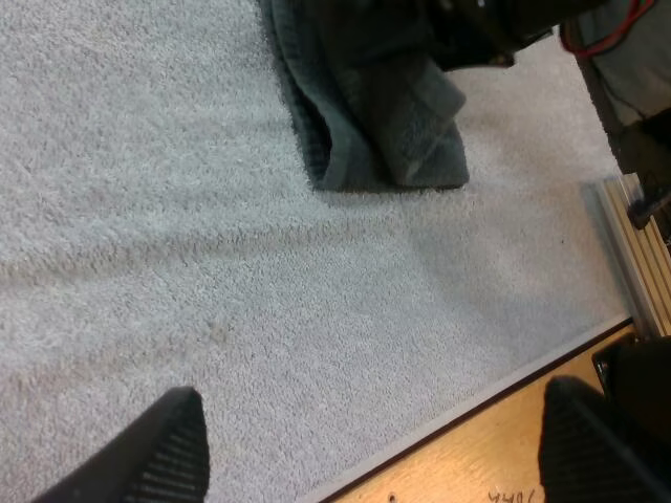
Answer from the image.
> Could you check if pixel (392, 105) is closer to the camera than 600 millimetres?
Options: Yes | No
Yes
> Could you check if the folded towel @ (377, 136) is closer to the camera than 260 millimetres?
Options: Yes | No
No
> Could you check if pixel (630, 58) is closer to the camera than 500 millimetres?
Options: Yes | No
No
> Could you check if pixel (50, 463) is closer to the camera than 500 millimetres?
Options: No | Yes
Yes
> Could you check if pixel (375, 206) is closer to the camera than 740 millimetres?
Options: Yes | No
Yes
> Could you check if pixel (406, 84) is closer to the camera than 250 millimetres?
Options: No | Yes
No
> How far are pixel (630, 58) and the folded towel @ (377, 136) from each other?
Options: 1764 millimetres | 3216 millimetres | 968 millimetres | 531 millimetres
968 millimetres
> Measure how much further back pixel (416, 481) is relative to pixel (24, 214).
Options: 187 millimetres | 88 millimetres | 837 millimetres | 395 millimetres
88 millimetres
